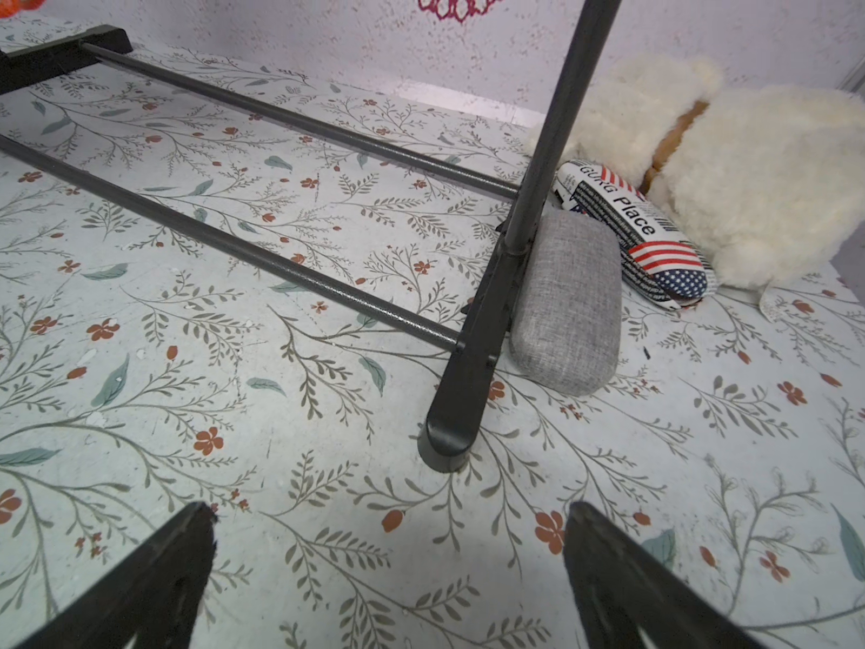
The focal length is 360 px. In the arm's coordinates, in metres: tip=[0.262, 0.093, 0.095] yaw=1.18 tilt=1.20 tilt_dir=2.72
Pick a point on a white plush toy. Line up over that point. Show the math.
White plush toy: at (787, 160)
Spot straight below the gripper: (376, 583)
Offset right in the image ≈ 0.275 m
Offset up in the image ≈ 0.218 m
Image right, in the arm's axes = (cos(yaw), sin(yaw)) = (cos(1.18), sin(1.18)) = (0.381, 0.925)
Image up, in the arm's axes = (-sin(yaw), cos(yaw)) = (-0.925, 0.381)
Move = offset right · image right + offset up · image up = 0.275 · (0.381, 0.925) + 0.218 · (-0.925, 0.381) = (-0.097, 0.337) m
Target = tip + move = (0.262, 0.093) + (-0.097, 0.337) = (0.165, 0.430) m
Distance to move = √((-0.097)² + 0.337²) = 0.351 m
Lined up before the move (within 0.02 m)? 0.351 ≥ 0.02, so no
